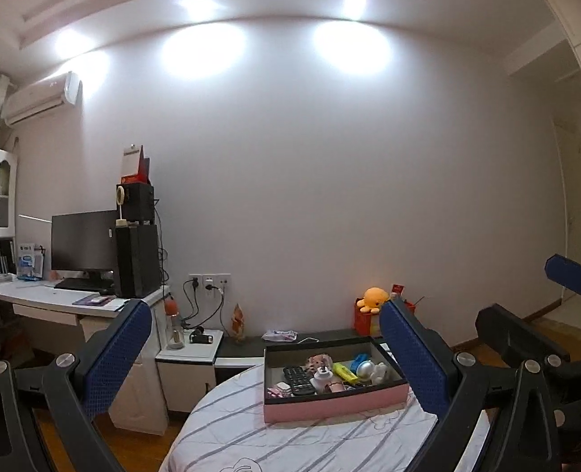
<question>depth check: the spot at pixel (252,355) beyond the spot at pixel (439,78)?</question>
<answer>no</answer>
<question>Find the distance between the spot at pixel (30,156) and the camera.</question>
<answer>1.38 meters</answer>
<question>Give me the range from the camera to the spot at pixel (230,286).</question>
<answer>1.57 meters</answer>
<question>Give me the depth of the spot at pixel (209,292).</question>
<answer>1.54 meters</answer>
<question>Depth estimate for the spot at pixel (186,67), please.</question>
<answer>1.50 meters</answer>
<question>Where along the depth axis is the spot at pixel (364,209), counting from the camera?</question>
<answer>1.64 meters</answer>
